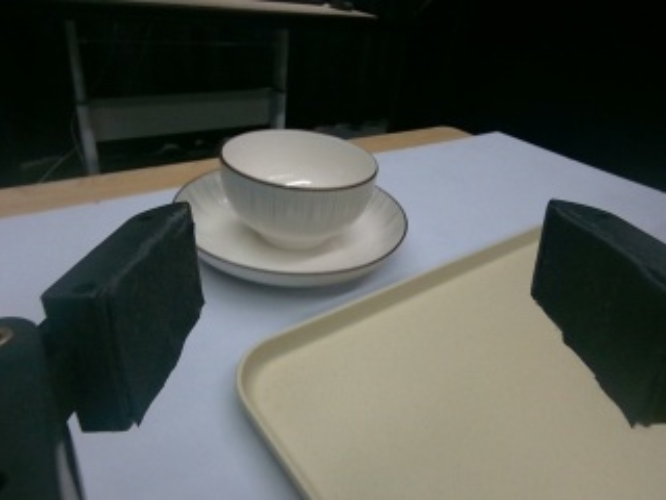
(1) How far off is the tray at pixel 481,398 from whoever took this picture? Answer in a sentence.
Solution: The depth is 24.8cm.
(2) I need to know which is nearer the camera, the surface at 207,365 or the surface at 454,119. Tell me briefly.
Solution: The surface at 207,365.
(3) What is the depth value of the surface at 550,228? Answer in a sentence.
Solution: I'd say 10.1cm.
(4) What's the depth of the surface at 213,173 in this frame? Tell me briefly.
Solution: 39.4cm or so.
(5) Tell me if the surface at 413,238 is farther away than the surface at 635,288.
Solution: yes
(6) Determine the distance from the tray at pixel 481,398 to the surface at 454,119. Answer in a sentence.
Solution: The distance is about 120.6cm.
